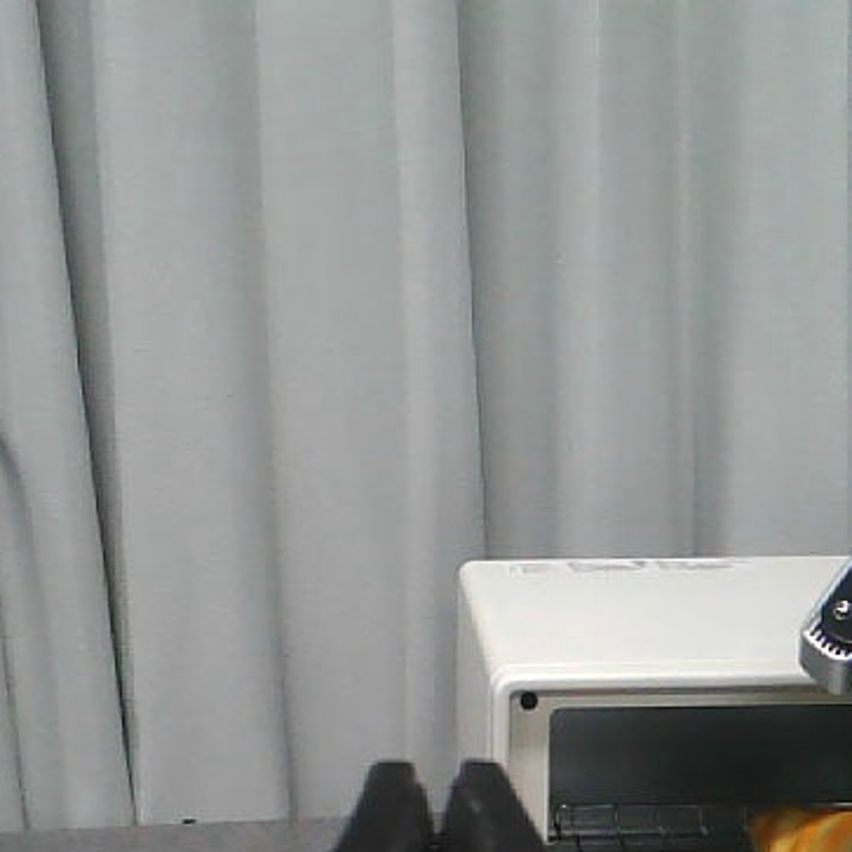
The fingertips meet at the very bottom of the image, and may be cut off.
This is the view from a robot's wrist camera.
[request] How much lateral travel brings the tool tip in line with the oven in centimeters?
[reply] right: 6.1cm
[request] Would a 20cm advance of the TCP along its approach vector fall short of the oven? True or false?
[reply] true
